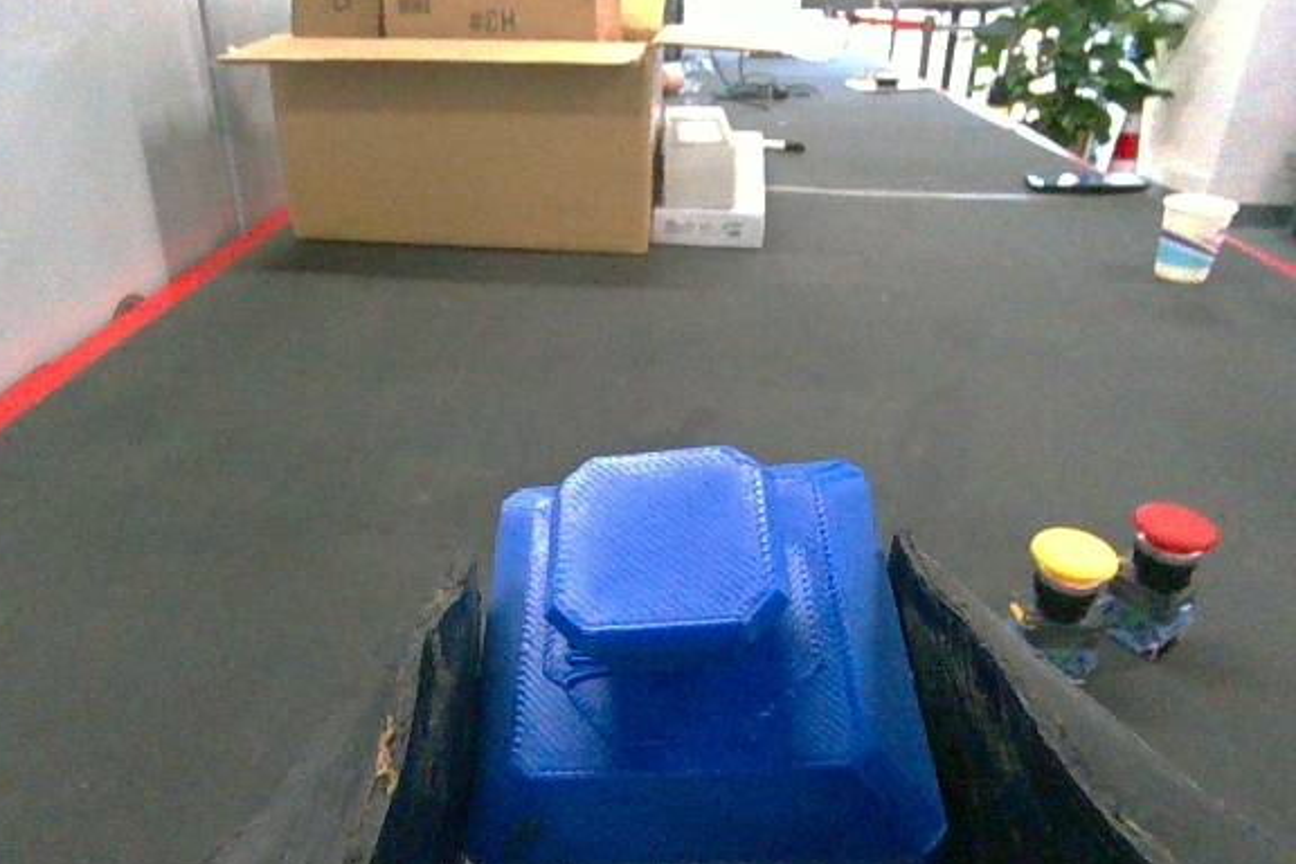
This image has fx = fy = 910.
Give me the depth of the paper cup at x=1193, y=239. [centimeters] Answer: About 103.2 cm.
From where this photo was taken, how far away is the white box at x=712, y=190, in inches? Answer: About 44.7 in.
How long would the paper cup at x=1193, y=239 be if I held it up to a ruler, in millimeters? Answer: About 101 mm.
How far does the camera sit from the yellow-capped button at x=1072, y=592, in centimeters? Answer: About 44.6 cm.
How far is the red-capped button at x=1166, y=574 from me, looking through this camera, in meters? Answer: About 0.473 m.
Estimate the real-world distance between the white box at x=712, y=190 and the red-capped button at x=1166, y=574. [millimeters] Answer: About 765 mm.
